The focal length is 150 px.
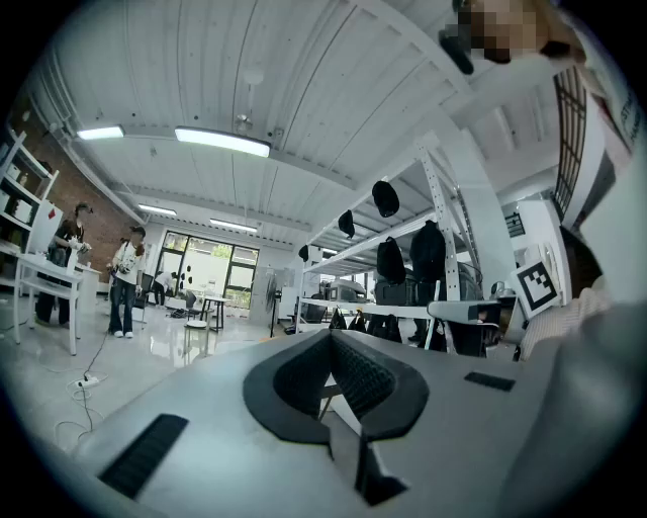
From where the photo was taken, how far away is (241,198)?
2970 millimetres

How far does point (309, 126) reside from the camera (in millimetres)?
1499

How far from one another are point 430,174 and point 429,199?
54.7 centimetres

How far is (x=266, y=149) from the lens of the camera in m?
1.44

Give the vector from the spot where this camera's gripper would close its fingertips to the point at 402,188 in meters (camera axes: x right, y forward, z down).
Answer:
(0.574, 0.919, -0.573)

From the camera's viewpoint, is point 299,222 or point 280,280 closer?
point 299,222

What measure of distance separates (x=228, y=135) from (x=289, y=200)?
1857mm

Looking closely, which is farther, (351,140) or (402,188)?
(351,140)

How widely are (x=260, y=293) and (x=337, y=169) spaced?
3.99 m

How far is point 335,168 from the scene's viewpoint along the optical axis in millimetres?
2139

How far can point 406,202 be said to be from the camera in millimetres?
1188

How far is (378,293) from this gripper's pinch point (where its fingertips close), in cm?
102.2

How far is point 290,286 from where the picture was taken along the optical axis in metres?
5.01

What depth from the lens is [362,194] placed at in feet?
7.36

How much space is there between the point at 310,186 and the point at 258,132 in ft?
4.14

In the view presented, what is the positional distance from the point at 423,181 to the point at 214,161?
2873 mm

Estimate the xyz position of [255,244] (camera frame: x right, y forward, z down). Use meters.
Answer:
(-2.352, 4.819, -0.431)

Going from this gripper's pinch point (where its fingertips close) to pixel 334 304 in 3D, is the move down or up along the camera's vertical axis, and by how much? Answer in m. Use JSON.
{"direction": "down", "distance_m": 0.338}

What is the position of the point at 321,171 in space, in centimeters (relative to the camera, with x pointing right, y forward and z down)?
(-5.7, 208.0, -126.6)

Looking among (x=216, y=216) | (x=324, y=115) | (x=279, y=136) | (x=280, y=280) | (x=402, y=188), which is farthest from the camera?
(x=280, y=280)

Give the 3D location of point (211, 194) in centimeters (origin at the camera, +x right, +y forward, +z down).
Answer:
(-252.9, 279.3, -138.8)

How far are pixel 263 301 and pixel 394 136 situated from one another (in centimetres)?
490.2

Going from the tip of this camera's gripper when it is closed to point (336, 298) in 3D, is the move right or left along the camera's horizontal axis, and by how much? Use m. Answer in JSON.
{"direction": "right", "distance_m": 0.104}

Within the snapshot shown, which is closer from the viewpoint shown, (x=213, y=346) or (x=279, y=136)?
(x=279, y=136)

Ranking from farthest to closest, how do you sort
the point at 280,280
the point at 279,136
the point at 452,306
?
the point at 280,280, the point at 279,136, the point at 452,306

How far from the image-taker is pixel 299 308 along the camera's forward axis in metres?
2.10

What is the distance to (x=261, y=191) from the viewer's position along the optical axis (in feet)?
9.05
